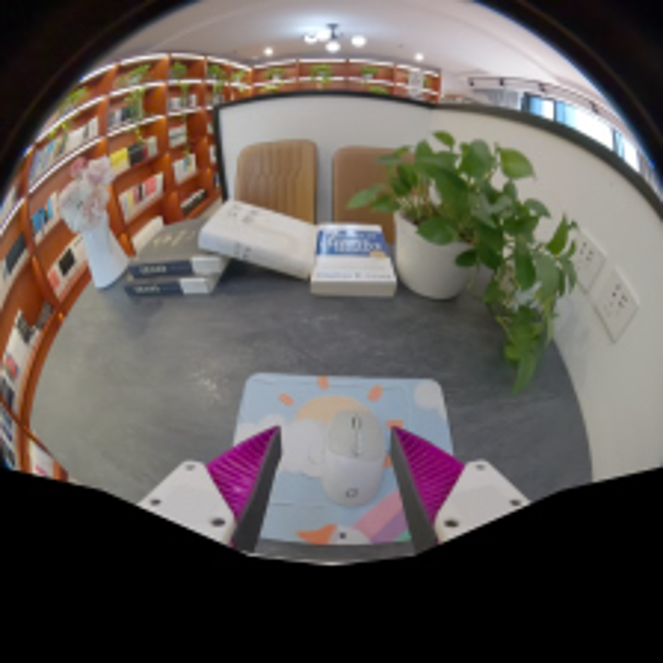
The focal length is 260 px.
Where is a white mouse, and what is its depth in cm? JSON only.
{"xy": [356, 451], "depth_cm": 23.8}
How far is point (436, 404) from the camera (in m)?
0.300
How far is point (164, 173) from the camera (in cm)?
168.7
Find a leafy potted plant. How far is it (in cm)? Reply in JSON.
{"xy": [451, 199], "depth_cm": 22.9}
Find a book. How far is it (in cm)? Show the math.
Position in the image: (350, 258)
Edge pixels: (318, 260), (389, 260)
Size in pixels = 389 - 318 = 71 px
Physical size: about 12.8 cm
Depth = focal length * physical size / size in pixels = 260 * 12.8 / 71 = 46.9 cm
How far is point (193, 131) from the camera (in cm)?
191.2
